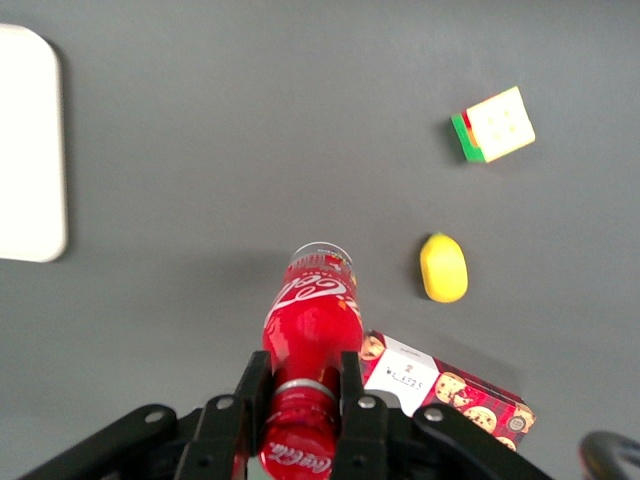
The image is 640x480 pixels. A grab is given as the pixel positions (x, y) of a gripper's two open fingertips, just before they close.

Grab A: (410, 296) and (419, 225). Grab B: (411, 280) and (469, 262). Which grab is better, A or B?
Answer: B

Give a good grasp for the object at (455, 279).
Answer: [[406, 257], [472, 274]]

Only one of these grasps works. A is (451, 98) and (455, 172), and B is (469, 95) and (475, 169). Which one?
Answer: B

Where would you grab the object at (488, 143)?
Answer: [[476, 89], [502, 163]]

